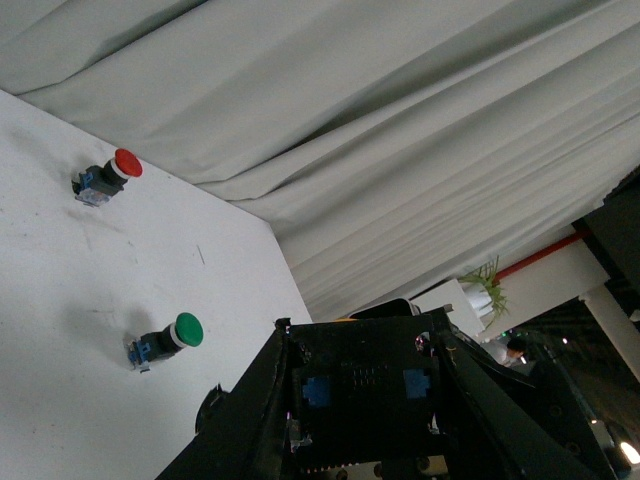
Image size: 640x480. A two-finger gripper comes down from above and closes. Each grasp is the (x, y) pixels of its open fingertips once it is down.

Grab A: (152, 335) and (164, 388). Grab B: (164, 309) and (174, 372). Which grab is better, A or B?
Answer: B

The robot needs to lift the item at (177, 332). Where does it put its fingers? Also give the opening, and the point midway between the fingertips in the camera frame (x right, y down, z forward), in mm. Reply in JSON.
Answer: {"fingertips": [[163, 316], [174, 364]], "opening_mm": 55, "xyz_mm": [-161, 100, 422]}

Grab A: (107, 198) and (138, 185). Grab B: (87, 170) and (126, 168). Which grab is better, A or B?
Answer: B

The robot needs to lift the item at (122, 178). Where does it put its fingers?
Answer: [[88, 150], [133, 198]]

